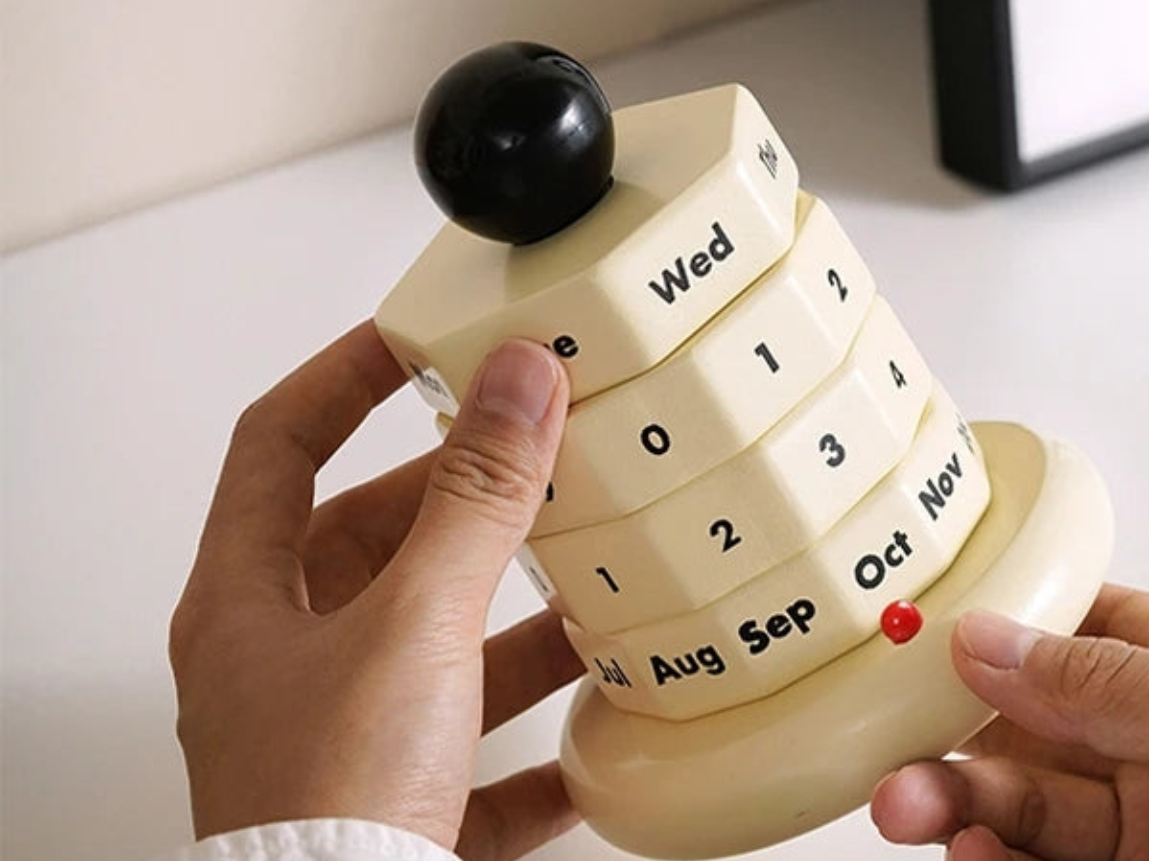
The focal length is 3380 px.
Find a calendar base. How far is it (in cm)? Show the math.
Pixel: (852, 691)
Edge pixels: (614, 844), (1109, 511)
Apparent span = √((1109 - 614)² + (844 - 511)²) = 597 px
Physical span ≈ 10.2 cm
Depth = focal length × physical span / apparent span = 3380 × 10.2 / 597 = 57.7 cm
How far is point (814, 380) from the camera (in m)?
0.559
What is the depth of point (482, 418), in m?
0.534
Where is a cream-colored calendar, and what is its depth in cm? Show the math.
Pixel: (727, 453)
Edge pixels: (503, 45), (894, 764)
Apparent span = √((894 - 503)² + (764 - 45)²) = 818 px
Physical span ≈ 13.6 cm
Depth = focal length × physical span / apparent span = 3380 × 13.6 / 818 = 56.2 cm
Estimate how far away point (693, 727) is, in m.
0.584
